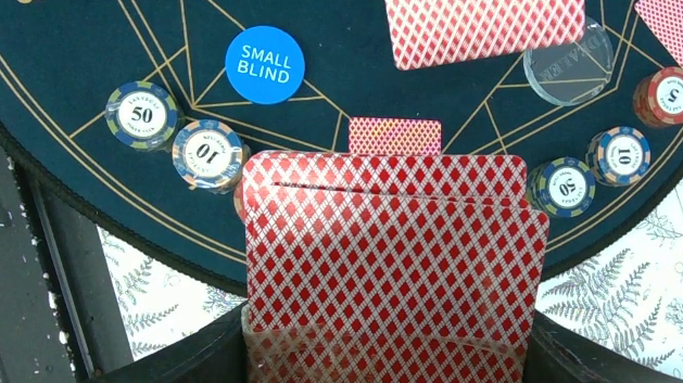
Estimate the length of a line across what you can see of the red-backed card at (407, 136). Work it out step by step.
Real size ≈ 6.3 cm
Endpoints: (349, 136), (441, 136)
Apparent size = 441 − 349 = 92 px
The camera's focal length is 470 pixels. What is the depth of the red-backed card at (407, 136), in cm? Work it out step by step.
Distance = focal length × real size ÷ apparent size = 470 × 6.3 ÷ 92 = 32.2 cm
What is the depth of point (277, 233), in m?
0.101
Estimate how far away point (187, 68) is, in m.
0.300
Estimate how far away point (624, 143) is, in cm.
32.5
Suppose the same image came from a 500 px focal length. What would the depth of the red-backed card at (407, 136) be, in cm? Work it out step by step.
Distance = focal length × real size ÷ apparent size = 500 × 6.3 ÷ 92 = 34.2 cm
